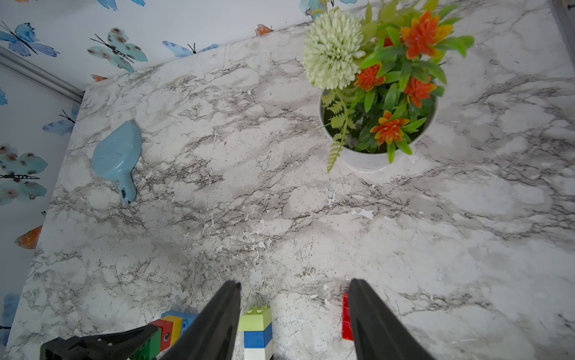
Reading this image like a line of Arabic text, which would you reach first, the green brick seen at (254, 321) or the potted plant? the potted plant
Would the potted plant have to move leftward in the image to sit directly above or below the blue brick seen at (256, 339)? yes
